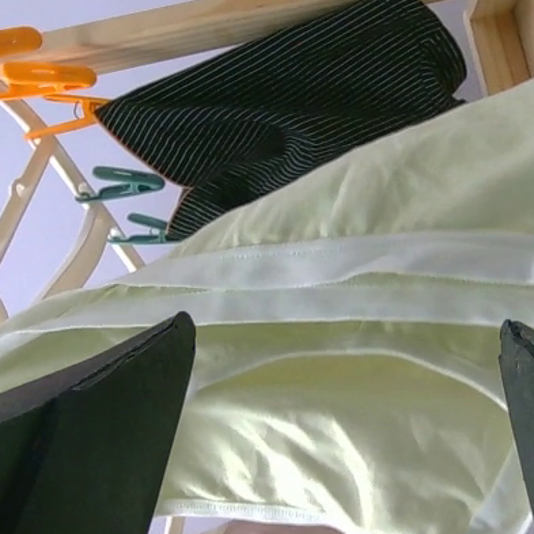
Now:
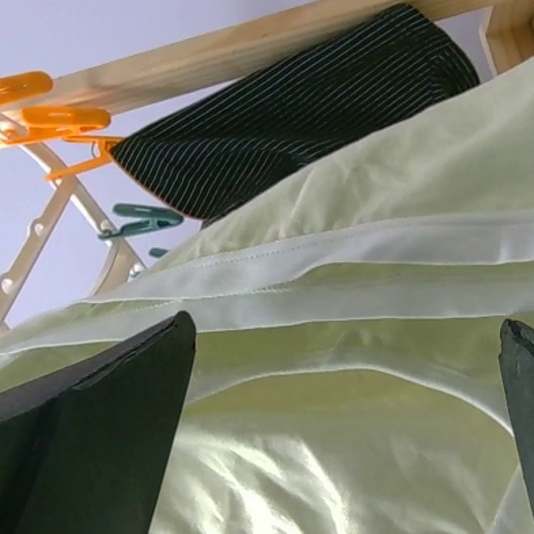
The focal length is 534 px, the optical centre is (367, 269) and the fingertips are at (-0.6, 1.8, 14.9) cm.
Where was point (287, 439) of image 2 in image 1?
[318, 415]
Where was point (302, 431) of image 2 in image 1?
[332, 409]
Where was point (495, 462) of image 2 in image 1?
[496, 439]
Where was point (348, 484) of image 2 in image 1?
[373, 456]
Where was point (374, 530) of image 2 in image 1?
[394, 494]
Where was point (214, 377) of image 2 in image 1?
[247, 355]
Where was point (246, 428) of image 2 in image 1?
[279, 404]
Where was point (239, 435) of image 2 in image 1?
[273, 410]
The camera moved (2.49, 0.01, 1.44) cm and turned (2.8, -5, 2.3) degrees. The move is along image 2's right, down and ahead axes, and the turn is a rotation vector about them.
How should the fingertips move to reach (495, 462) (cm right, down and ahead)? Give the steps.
Same point in image 1: (496, 439)
Lens distortion: small
With the camera's turn undone = (496, 439) rotated by (-2.8, 5, -2.3) degrees = (557, 467)
Disparity in x = 557 - 495 = 62 px
Pixels from centre = 557 - 367 = 190 px
Depth = (focal length × move right - pixels from centre × move ahead) / disparity = (534 × 2.49 - 190 × 1.44) / 62 = (1329.66 - 273.6) / 62 = 1056.06 / 62 = 17.0 cm
Right of the camera = (x - centre x) × depth / focal length = (495 - 367) × 17.0 / 534 = 4.1 cm
Down from the camera = (y - centre y) × depth / focal length = (462 - 269) × 17.0 / 534 = 6.1 cm
Offset = (right, down, depth) - fingertips = (4.1, 6.1, 17.0) - (-0.6, 1.8, 14.9) = (4.7, 4.3, 2.1) cm
Is that point where the fingertips would close? no
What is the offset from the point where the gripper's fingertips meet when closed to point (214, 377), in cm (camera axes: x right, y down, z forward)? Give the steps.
Same point in image 1: (247, 355)
Lens distortion: small
With the camera's turn undone = (247, 355) rotated by (-2.8, 5, -2.3) degrees = (298, 384)
Disparity in x = 298 - 214 = 84 px
Pixels from centre = 298 - 367 = -69 px
Depth = (focal length × move right - pixels from centre × move ahead) / disparity = (534 × 2.49 - (-69) × 1.44) / 84 = (1329.66 - (-99.36)) / 84 = 1429.02 / 84 = 17.0 cm
Right of the camera = (x - centre x) × depth / focal length = (214 - 367) × 17.0 / 534 = -4.9 cm
Down from the camera = (y - centre y) × depth / focal length = (377 - 269) × 17.0 / 534 = 3.4 cm
Offset = (right, down, depth) - fingertips = (-4.9, 3.4, 17.0) - (-0.6, 1.8, 14.9) = (-4.3, 1.6, 2.1) cm
Is that point where the fingertips would close? no
